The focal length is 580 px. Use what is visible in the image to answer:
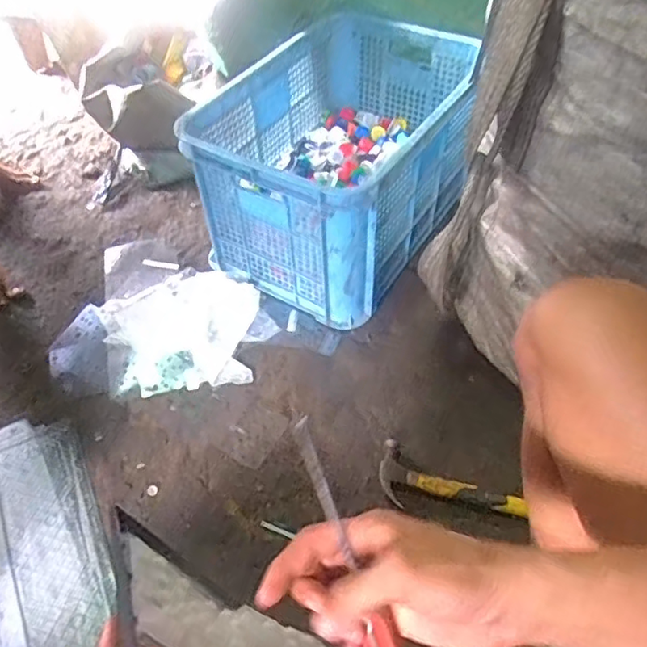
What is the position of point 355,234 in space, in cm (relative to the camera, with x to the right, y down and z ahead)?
(4.7, -13.4, 87.4)

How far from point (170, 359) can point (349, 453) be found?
0.34 m

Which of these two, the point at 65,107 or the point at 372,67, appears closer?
the point at 372,67

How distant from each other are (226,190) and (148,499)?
47.3 cm

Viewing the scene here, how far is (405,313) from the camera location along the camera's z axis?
3.599 feet

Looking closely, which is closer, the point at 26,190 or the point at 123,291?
the point at 123,291

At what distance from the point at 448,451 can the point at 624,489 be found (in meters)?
0.47

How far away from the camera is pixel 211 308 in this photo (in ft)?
3.42

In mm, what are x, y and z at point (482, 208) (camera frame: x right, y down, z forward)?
(223, -161, 818)

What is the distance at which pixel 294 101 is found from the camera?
1.12 metres

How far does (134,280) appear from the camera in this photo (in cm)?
110.4

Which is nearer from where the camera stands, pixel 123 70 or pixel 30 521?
pixel 30 521

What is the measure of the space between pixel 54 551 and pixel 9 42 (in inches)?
57.00

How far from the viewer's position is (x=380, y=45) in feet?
3.63

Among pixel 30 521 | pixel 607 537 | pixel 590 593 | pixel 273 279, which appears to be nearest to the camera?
pixel 590 593

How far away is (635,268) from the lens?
58.2cm

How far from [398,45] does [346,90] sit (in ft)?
0.48

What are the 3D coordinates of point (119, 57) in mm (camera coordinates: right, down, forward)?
(-453, -592, 1270)

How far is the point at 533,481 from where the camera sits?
1.613 ft

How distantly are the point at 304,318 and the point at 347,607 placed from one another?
0.72 meters

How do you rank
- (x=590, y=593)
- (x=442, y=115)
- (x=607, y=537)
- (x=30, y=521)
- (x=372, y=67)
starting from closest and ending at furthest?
(x=590, y=593)
(x=607, y=537)
(x=30, y=521)
(x=442, y=115)
(x=372, y=67)

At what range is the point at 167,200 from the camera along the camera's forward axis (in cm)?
124.0

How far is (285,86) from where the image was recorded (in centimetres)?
107.7
